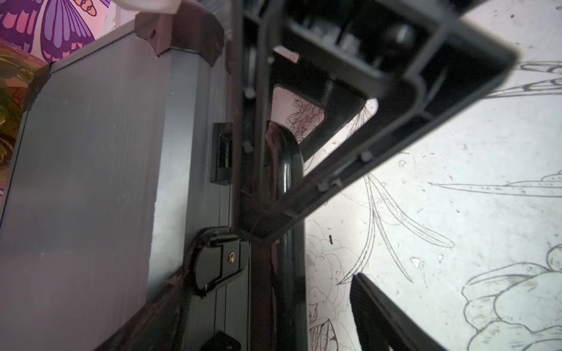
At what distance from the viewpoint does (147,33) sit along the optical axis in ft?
0.410

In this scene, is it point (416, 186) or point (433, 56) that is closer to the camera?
point (433, 56)

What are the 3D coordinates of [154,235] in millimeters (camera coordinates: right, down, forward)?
(-57, 29, 95)

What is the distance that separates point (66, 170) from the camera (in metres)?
0.142

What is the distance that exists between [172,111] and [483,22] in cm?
22.3

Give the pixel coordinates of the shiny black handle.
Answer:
(286, 170)

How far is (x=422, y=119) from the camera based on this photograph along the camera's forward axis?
49 millimetres

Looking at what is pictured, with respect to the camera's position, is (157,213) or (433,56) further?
(157,213)

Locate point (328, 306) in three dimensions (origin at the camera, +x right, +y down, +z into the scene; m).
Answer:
(0.044, 0.097, 0.151)

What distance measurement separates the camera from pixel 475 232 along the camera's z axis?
126 mm

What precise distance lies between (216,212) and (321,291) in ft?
0.338

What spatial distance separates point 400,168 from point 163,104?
6.46 inches

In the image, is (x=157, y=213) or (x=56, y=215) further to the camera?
(x=56, y=215)

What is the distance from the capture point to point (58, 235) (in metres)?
0.130

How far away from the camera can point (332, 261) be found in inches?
6.11

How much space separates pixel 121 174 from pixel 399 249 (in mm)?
187

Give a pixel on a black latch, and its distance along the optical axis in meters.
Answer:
(219,264), 0.105 meters

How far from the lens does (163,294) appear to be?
7.8 centimetres

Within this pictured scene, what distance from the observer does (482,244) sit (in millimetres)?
123
